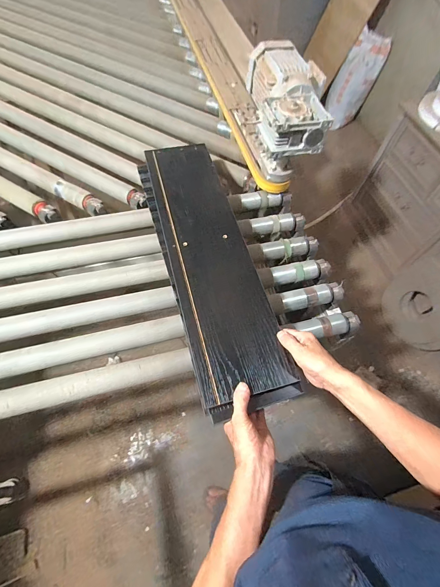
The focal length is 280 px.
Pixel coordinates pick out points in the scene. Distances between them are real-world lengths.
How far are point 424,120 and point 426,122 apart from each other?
0.015 metres

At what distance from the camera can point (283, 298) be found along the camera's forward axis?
2.235 feet

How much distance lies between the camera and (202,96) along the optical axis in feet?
3.619

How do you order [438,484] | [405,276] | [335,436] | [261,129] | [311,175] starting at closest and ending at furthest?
[438,484], [261,129], [335,436], [405,276], [311,175]

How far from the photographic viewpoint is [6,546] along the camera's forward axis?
1086mm

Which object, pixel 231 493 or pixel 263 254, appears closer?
pixel 231 493

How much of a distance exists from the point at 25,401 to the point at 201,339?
0.372m

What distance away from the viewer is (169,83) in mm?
1155

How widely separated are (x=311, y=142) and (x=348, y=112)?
83.57 inches

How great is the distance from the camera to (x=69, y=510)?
3.939 feet

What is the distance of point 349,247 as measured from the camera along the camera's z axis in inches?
76.02

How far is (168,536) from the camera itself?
118.2 centimetres

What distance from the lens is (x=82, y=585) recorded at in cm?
109.7

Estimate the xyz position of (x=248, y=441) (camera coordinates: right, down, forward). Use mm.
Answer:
(44, 232, 437)

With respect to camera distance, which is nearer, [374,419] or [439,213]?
[374,419]

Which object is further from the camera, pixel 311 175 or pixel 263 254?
pixel 311 175

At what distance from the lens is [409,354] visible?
1.662 metres

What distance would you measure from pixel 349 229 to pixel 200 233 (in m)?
1.646

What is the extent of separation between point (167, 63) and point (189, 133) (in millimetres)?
509

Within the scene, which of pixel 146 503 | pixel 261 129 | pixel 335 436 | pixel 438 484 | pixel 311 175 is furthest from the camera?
pixel 311 175

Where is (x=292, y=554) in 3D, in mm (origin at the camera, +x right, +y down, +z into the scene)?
(78, 278, 296)

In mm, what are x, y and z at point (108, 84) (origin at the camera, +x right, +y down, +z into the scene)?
(-440, -823, 1097)

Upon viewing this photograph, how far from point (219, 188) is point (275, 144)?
0.175 meters
